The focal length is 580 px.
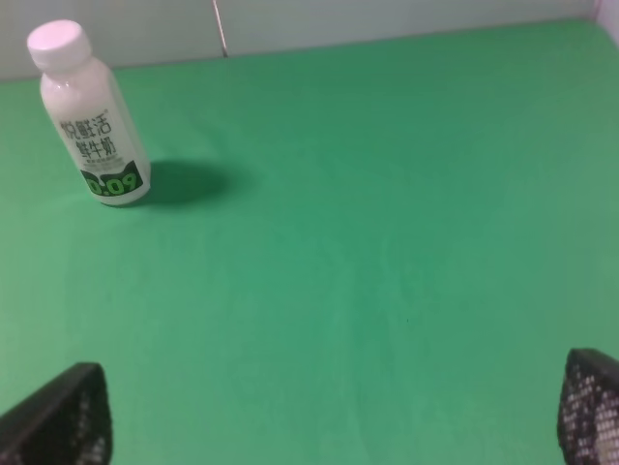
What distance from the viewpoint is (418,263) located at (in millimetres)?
441

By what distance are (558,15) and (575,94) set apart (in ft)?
0.47

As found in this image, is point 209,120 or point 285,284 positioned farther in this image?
point 209,120

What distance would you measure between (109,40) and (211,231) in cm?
26.4

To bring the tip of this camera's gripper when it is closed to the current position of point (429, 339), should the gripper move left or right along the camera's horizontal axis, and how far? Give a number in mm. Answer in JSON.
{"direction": "right", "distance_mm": 79}

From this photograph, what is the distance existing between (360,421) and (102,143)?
0.28 m

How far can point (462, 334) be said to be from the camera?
1.306 feet

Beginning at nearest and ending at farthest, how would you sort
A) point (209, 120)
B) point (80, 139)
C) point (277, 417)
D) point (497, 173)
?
1. point (277, 417)
2. point (80, 139)
3. point (497, 173)
4. point (209, 120)

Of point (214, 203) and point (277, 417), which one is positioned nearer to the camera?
point (277, 417)

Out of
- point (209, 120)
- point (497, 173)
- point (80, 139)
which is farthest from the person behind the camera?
point (209, 120)

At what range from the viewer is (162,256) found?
1.531 ft

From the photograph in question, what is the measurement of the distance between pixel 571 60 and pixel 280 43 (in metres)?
0.30

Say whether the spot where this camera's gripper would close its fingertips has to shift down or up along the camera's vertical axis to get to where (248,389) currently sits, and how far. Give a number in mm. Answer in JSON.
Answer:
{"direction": "down", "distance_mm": 70}

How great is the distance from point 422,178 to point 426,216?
1.78 inches

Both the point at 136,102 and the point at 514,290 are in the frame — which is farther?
the point at 136,102

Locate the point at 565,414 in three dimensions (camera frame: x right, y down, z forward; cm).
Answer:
(5.2, 3.6, 11.9)

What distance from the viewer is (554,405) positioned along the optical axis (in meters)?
0.36

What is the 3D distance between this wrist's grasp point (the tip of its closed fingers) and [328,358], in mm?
279

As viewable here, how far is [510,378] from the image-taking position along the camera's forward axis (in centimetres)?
37.4

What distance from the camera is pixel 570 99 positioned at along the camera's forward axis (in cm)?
55.9

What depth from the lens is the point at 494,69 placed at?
1.971 feet

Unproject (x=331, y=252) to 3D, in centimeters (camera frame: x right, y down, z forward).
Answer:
(1.9, 1.3, 45.6)

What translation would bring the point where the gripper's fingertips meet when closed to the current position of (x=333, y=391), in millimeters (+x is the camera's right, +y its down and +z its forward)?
(12, 70, 258)

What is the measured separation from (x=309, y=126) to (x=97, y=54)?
24.4 centimetres

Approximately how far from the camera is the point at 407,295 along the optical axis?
1.385 ft

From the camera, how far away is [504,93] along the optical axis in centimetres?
57.2

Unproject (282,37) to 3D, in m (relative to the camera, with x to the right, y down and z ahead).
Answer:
(-0.026, -0.214, 0.630)
